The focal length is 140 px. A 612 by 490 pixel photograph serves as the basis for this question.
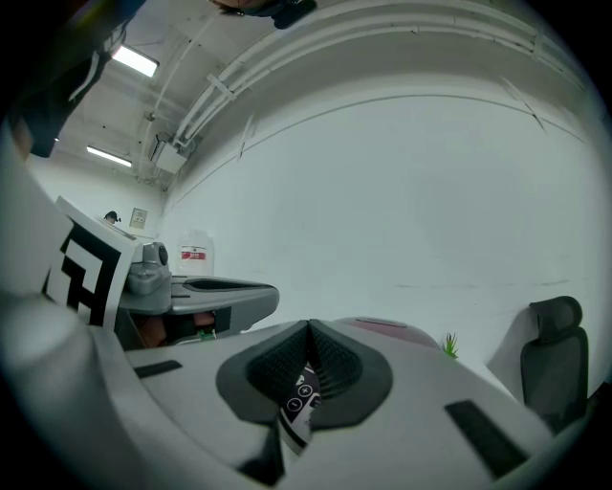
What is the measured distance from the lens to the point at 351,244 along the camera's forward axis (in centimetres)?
60.3

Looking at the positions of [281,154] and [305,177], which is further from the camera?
[281,154]

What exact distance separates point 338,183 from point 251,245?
0.641 m

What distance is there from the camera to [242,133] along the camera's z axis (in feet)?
4.493

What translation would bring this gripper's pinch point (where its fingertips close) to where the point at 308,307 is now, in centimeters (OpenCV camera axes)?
(1.4, 23.2, 53.8)

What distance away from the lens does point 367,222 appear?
0.585m

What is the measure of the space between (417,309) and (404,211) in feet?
1.267

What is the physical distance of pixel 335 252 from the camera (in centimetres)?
63.3

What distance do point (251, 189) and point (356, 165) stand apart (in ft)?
2.498

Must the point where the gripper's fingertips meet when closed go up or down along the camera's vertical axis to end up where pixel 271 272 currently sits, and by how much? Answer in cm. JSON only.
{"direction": "down", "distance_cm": 9.0}

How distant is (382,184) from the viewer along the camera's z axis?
57.4 centimetres

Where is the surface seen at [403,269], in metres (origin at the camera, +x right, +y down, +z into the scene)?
(0.368, 0.086, 0.488)

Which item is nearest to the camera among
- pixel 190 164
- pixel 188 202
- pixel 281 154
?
pixel 281 154

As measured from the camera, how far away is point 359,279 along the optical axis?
1.843 ft

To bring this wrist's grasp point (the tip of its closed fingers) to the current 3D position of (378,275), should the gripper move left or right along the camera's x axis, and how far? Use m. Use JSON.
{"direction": "right", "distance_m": 0.289}

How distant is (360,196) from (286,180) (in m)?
0.485

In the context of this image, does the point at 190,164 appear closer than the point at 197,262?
No

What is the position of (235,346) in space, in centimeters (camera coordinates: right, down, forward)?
(-3.6, 5.1, 6.0)

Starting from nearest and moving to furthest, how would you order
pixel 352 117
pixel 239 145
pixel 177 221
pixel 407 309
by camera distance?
pixel 407 309, pixel 352 117, pixel 239 145, pixel 177 221

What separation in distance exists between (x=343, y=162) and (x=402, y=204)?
1.231ft

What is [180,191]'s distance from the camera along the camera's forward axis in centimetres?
239.1

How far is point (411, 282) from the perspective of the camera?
46.4 cm

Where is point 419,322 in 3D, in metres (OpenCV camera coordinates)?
(0.419, 0.280, 0.419)

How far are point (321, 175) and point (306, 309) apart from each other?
697mm

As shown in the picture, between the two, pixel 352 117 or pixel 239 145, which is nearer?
pixel 352 117

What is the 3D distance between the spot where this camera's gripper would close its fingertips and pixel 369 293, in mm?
514

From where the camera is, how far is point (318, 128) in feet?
2.667
